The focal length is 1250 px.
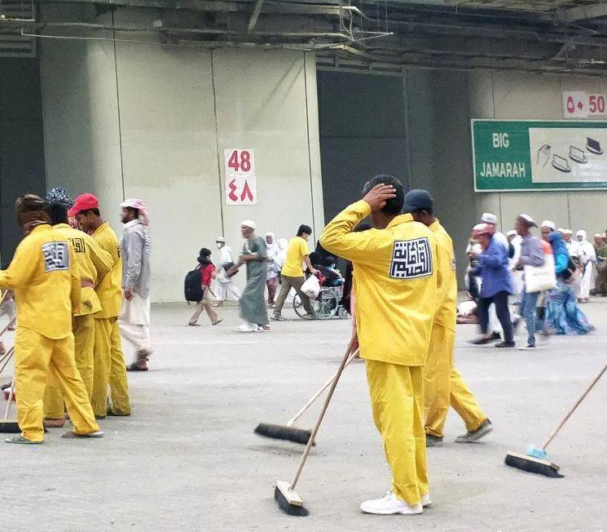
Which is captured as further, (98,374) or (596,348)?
(596,348)

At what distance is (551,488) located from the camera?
7625 mm

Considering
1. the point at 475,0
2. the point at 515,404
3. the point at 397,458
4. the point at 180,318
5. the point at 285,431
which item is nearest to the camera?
the point at 397,458

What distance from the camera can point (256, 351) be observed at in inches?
668

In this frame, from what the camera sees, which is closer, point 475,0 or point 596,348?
point 596,348

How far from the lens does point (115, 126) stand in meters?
26.3

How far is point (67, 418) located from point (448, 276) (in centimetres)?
355

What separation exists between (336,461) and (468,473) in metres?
0.95

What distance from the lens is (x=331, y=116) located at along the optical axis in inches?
1520

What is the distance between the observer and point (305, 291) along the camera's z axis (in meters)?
23.0

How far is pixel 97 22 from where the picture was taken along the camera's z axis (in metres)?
26.0

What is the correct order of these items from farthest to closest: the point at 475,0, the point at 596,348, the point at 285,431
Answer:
1. the point at 475,0
2. the point at 596,348
3. the point at 285,431

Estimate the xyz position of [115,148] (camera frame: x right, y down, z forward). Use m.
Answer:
(-3.96, -2.46, 26.33)

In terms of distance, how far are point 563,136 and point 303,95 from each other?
26.8 ft

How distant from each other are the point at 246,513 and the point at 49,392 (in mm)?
3839

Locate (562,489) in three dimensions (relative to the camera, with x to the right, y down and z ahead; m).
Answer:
(1.56, 1.34, 7.56)

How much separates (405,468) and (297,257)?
15532mm

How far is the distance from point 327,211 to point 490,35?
959 cm

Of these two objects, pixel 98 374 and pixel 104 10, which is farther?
pixel 104 10

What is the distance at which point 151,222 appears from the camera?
2678 cm

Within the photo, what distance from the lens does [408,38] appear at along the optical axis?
30.0m

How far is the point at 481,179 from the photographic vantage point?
104 feet

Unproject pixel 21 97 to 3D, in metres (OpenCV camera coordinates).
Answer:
(-6.91, -4.12, 30.67)
